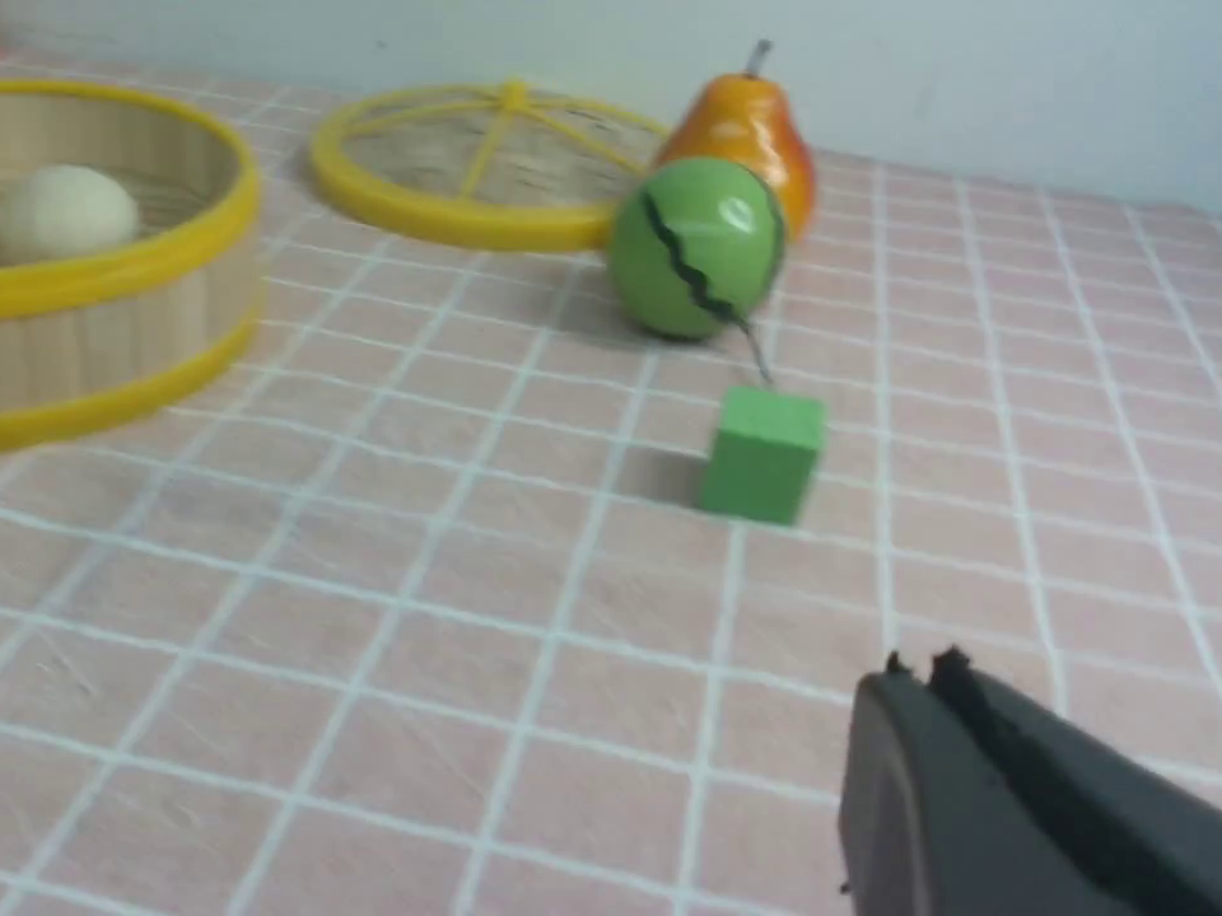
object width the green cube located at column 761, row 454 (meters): 0.035
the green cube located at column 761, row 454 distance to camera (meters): 0.383
